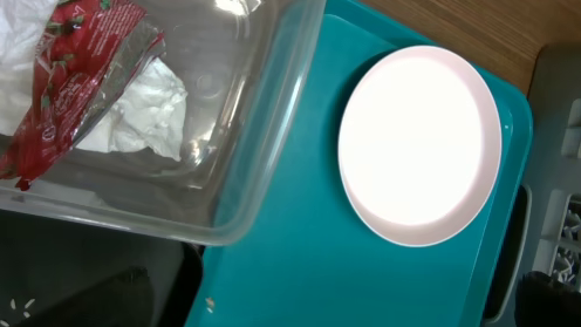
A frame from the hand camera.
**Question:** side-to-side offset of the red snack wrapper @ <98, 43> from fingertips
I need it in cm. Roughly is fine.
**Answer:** 13 cm left

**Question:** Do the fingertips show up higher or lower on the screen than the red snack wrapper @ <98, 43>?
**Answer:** lower

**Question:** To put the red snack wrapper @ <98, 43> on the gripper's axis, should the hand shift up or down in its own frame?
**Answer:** up

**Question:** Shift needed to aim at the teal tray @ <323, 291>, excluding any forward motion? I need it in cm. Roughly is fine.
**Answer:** 1 cm left, 20 cm down

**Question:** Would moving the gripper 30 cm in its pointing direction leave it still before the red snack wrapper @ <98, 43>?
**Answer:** no

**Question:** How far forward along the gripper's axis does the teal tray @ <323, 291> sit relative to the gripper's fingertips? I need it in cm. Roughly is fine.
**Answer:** approx. 18 cm

